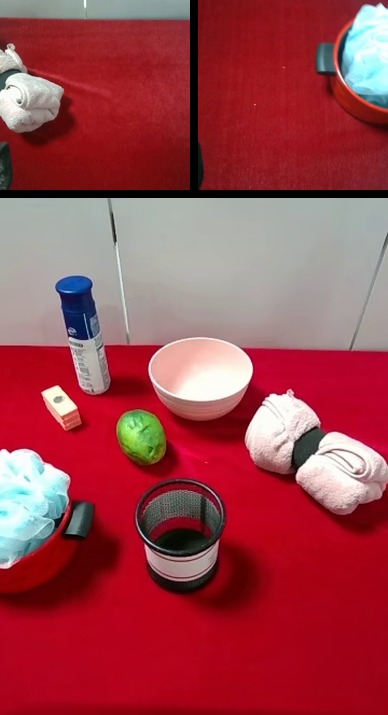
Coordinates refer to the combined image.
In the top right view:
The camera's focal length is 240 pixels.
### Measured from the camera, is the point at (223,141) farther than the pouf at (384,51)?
Yes.

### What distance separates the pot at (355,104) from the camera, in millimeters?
312 millimeters.

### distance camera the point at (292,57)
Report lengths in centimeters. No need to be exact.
39 centimeters.

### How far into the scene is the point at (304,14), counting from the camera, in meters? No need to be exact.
0.42 meters.

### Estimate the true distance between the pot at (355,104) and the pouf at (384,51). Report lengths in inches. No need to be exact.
3 inches.

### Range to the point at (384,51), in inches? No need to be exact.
11 inches.

